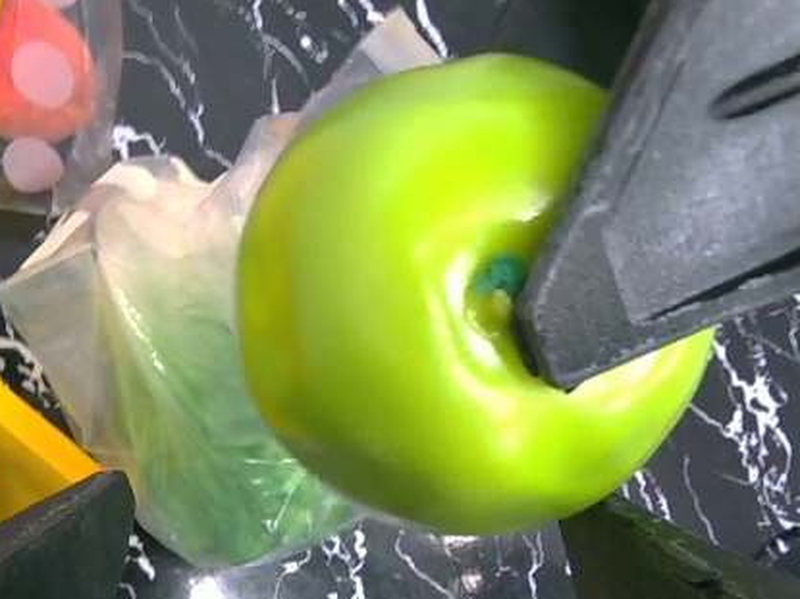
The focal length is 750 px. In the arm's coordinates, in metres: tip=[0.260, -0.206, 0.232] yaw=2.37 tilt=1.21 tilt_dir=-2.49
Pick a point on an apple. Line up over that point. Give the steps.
Apple: at (409, 299)
Where the gripper would land: (345, 501)
Offset right in the picture ~ -0.015 m (measured parallel to the ground, though from here the point appears right of the landing spot)
Offset up in the picture ~ 0.013 m
Picture right, in the arm's axes = (cos(yaw), sin(yaw)) = (cos(2.37), sin(2.37)) = (-0.717, 0.697)
Picture up, in the arm's axes = (-sin(yaw), cos(yaw)) = (-0.697, -0.717)
Move = offset right * picture right + offset up * picture up = -0.015 * (-0.717, 0.697) + 0.013 * (-0.697, -0.717) = (0.002, -0.020) m
Goal = tip + move = (0.260, -0.206) + (0.002, -0.020) = (0.262, -0.226) m
Distance to move = sqrt(0.002**2 + (-0.020)**2) = 0.02010 m
Already lined up (within 0.02 m)? 0.02010 >= 0.02, so no
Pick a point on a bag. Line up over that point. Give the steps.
Bag: at (162, 378)
Where the gripper would land: (345, 501)
Offset right in the picture ~ -0.026 m
Offset up in the picture ~ 0.057 m
Picture right, in the arm's axes = (cos(yaw), sin(yaw)) = (cos(2.37), sin(2.37)) = (-0.717, 0.697)
Picture up, in the arm's axes = (-sin(yaw), cos(yaw)) = (-0.697, -0.717)
Move = offset right * picture right + offset up * picture up = -0.026 * (-0.717, 0.697) + 0.057 * (-0.697, -0.717) = (-0.021, -0.059) m
Goal = tip + move = (0.260, -0.206) + (-0.021, -0.059) = (0.239, -0.265) m
Distance to move = sqrt((-0.021)**2 + (-0.059)**2) = 0.063 m
Already lined up (within 0.02 m)? 0.063 >= 0.02, so no
